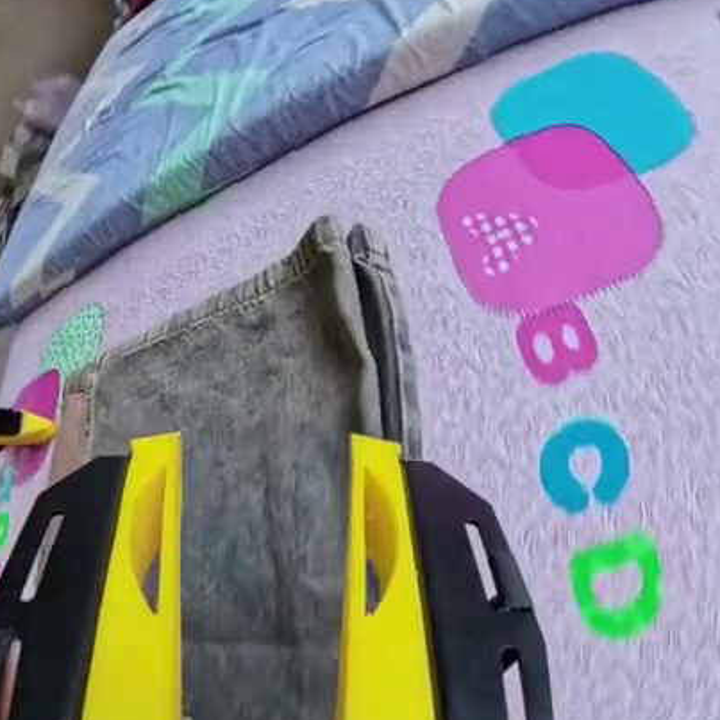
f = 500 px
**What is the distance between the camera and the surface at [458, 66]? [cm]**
Depth: 39.6 cm.

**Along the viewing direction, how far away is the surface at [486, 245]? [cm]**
Close to 30.5 cm.

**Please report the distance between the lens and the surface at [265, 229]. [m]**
0.418 m or so.

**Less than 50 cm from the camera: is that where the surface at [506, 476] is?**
Yes

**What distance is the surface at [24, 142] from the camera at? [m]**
Maybe 2.339 m.

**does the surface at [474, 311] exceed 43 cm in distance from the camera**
No

